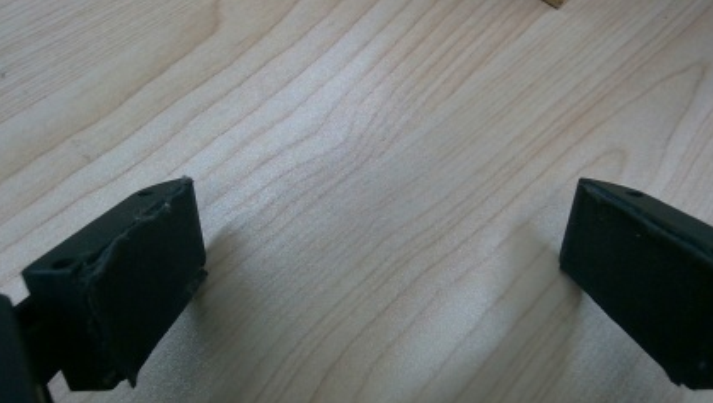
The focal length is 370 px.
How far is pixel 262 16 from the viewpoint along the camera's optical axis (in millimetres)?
127

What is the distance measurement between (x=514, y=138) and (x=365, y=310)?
6.7 centimetres

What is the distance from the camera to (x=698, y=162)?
0.107 m

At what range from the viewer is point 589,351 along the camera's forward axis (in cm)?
8.7

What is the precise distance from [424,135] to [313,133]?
1.29 inches

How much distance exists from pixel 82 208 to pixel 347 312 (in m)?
0.077

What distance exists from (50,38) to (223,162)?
0.080 metres

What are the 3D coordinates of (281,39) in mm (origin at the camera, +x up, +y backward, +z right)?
(54, -123, -25)

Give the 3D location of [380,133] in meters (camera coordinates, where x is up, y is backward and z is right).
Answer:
(0.020, -0.110, 0.007)

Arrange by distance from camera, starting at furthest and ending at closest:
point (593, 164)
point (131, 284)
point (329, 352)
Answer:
point (593, 164), point (329, 352), point (131, 284)

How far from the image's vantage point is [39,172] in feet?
0.339

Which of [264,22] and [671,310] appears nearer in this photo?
[671,310]

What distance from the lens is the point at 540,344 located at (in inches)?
3.45

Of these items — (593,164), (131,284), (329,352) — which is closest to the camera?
(131,284)

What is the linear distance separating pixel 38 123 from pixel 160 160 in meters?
0.041

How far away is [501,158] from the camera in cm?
10.7

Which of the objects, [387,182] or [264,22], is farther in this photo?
[264,22]

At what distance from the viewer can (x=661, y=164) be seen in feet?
0.350

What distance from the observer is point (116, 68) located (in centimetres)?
11.8

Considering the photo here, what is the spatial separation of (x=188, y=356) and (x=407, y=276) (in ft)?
0.183

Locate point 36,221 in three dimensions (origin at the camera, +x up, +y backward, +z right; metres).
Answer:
(-0.005, -0.098, -0.085)

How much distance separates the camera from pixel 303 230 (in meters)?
0.098
